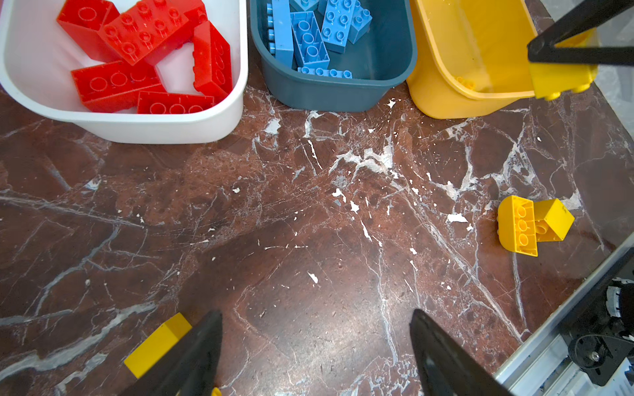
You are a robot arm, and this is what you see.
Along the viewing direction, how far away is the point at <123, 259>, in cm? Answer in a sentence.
Measured from the camera, the point at <123, 259> is 19.3 cm away.
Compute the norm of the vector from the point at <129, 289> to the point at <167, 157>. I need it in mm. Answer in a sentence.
From the point at <129, 289> to the point at <167, 157> it is 115 mm.
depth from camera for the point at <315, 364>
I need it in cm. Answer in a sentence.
The range from the camera to the point at <315, 364> is 20.7 cm.
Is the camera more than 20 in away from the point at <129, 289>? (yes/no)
No
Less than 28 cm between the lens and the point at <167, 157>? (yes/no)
Yes
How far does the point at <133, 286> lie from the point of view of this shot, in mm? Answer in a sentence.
The camera is separated from the point at <133, 286> by 191 mm.
